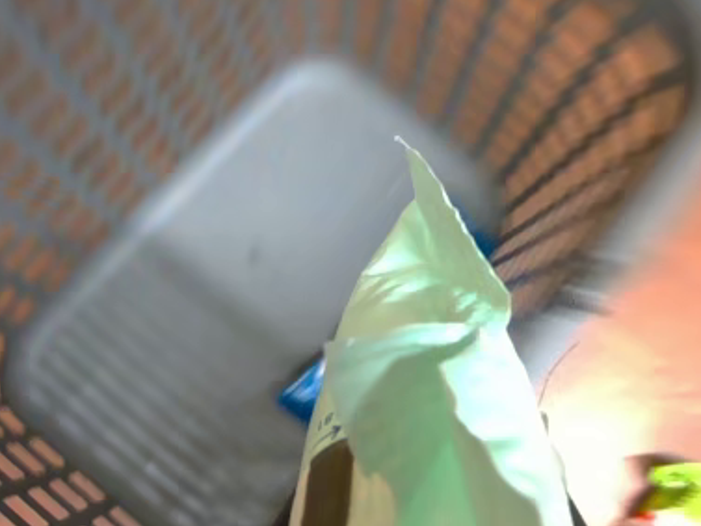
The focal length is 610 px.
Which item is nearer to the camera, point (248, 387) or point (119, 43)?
point (119, 43)

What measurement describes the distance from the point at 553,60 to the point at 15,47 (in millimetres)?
279

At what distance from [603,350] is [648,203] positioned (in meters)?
0.295

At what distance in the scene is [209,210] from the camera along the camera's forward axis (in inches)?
19.54

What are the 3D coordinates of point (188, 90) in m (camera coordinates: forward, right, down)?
(0.429, -0.109, -0.118)

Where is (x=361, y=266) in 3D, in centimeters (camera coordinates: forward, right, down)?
(48.6, 1.0, 0.3)

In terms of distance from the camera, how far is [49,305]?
18.19 inches

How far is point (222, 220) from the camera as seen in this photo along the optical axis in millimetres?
494

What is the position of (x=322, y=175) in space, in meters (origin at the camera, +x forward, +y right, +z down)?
(0.506, -0.021, -0.072)

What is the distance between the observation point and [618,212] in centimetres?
24.3

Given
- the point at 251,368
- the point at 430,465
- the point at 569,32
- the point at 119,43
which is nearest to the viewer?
the point at 430,465

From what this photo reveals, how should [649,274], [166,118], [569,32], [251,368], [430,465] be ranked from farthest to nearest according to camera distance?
[649,274] > [251,368] > [166,118] > [569,32] > [430,465]

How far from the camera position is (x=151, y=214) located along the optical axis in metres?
0.487

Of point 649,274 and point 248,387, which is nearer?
point 248,387

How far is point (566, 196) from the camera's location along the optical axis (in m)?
0.370

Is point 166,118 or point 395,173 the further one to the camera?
point 395,173

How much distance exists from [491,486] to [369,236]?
43.0cm

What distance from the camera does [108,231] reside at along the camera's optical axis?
465 mm

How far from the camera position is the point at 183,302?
0.477 meters

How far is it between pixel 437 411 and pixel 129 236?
44.7 centimetres

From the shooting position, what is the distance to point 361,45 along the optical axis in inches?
19.21

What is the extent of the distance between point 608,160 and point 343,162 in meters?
0.240

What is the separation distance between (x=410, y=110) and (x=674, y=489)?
0.365m
